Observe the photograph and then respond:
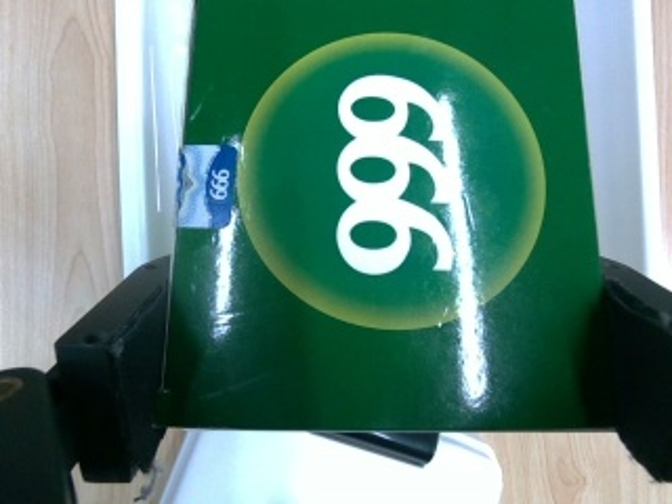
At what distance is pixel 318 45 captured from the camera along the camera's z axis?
3.42 inches

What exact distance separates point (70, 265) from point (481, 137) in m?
0.24

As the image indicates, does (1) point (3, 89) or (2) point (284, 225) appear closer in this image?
(2) point (284, 225)

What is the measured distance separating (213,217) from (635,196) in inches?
12.49

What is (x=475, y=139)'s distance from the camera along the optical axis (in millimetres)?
84

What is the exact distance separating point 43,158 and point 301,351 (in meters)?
0.23

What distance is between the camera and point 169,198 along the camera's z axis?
25.5 centimetres

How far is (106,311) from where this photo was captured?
0.238ft

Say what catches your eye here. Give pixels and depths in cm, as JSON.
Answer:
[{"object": "green box", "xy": [379, 211], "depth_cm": 8.3}, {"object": "white bin", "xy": [141, 127], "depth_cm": 25.3}]

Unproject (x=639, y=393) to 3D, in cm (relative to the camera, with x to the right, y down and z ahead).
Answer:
(4.9, 2.3, 7.3)

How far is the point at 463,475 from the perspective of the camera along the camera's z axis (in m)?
0.28

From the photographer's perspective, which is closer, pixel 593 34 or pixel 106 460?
pixel 106 460

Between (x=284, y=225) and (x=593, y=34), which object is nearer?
(x=284, y=225)

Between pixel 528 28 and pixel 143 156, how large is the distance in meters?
0.22

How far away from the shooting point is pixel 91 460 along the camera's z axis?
71 mm

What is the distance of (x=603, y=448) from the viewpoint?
0.974 ft

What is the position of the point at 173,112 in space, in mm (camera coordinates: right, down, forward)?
(-91, -78, 256)

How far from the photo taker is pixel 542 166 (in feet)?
0.27
